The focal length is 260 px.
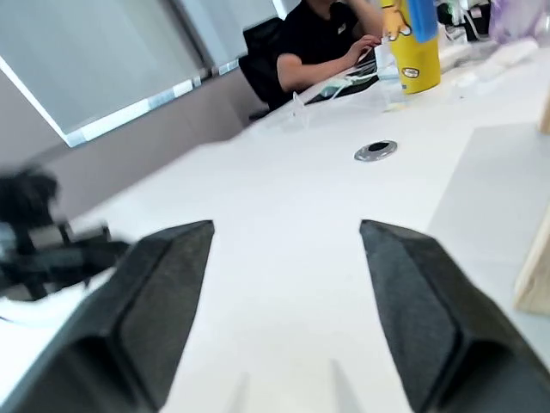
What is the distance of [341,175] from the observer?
0.346 m

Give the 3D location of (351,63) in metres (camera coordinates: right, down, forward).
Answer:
(0.279, -0.595, 1.001)

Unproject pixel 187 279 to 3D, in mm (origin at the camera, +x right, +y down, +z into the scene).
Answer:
(-27, 18, 76)

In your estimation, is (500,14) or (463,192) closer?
(463,192)

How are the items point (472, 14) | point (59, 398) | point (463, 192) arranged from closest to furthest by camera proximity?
point (59, 398)
point (463, 192)
point (472, 14)

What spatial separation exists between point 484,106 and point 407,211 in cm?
23.9

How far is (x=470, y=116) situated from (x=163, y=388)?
0.432m

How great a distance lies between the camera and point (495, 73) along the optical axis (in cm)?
41.9

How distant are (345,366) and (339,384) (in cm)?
1.1

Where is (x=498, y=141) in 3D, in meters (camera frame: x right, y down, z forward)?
(0.231, -0.081, 0.274)

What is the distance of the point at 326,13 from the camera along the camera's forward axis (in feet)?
3.894

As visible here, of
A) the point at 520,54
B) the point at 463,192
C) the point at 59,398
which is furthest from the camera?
the point at 520,54

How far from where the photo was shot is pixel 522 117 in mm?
292

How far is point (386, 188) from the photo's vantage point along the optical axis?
28.2 centimetres

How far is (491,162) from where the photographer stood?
0.250 meters

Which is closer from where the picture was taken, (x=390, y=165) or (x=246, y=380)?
(x=246, y=380)

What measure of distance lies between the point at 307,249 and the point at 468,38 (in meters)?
0.742

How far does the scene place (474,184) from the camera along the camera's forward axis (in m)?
0.235

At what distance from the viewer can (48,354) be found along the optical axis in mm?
46

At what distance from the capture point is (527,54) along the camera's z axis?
41.6 centimetres

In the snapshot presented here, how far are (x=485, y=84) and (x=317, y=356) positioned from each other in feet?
1.584

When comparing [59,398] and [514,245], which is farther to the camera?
[514,245]

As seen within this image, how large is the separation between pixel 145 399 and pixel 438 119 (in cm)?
44.5
